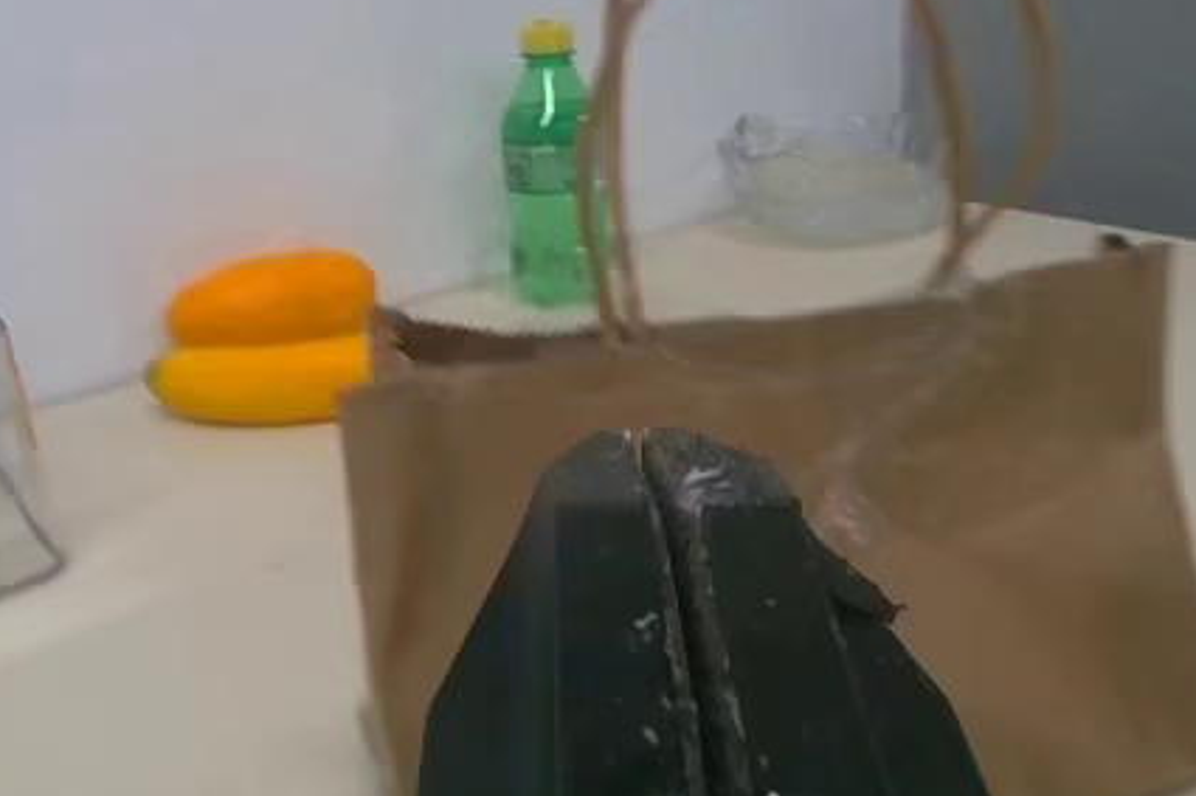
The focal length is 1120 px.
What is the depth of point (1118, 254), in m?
0.273
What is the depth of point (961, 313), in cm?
26.3
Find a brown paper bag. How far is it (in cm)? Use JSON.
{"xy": [1020, 471], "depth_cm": 27.4}
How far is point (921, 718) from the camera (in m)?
0.064
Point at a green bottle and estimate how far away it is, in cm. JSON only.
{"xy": [544, 113], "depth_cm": 61.6}
